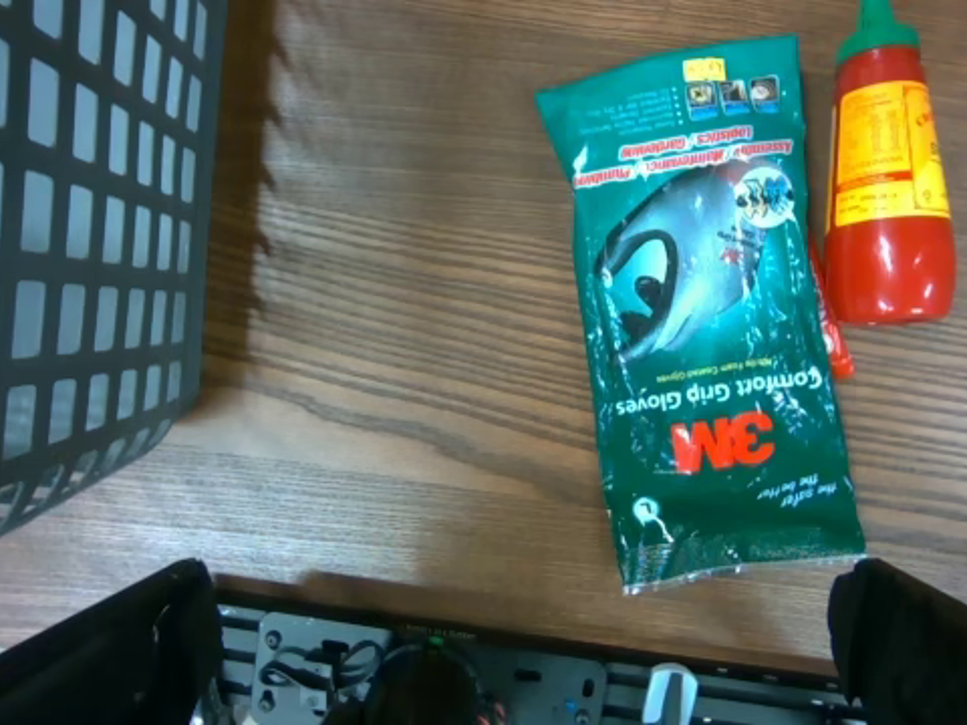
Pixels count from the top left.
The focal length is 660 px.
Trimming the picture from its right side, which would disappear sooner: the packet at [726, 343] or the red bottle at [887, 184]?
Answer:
the red bottle
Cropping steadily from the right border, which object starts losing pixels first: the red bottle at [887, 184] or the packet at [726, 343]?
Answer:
the red bottle
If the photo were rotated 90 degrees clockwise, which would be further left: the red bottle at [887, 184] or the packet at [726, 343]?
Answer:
the packet
